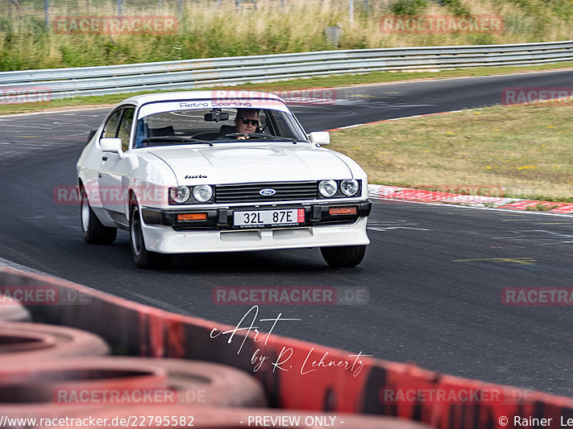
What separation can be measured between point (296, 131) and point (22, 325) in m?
10.2

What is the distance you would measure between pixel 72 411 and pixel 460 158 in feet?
102

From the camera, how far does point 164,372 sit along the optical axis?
20.9 feet

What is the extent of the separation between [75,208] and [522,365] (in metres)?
14.1

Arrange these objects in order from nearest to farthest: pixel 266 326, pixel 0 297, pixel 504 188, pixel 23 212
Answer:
pixel 0 297 < pixel 266 326 < pixel 23 212 < pixel 504 188

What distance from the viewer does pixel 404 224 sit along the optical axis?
2136cm

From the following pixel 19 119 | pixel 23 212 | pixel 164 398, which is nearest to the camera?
pixel 164 398

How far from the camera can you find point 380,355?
10.4m

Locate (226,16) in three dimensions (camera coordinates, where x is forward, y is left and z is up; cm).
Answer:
(7013, 221, 735)

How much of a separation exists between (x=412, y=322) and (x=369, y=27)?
6568 cm

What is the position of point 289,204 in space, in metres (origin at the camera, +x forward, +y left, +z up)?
(14.83, -0.03, 0.08)

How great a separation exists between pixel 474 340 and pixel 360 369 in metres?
5.67

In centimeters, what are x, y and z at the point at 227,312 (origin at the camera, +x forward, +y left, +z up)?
(1246, 39, -65)

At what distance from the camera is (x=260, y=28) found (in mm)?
71190

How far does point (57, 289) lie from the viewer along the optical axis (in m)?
7.83

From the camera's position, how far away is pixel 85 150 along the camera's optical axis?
781 inches

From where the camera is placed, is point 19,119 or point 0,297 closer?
point 0,297

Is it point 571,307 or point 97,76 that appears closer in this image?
point 571,307

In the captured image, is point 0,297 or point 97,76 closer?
point 0,297

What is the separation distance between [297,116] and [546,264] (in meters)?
29.8

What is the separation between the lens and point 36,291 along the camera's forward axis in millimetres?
8175

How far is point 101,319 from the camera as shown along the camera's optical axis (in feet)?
23.9

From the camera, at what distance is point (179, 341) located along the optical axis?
21.7 ft
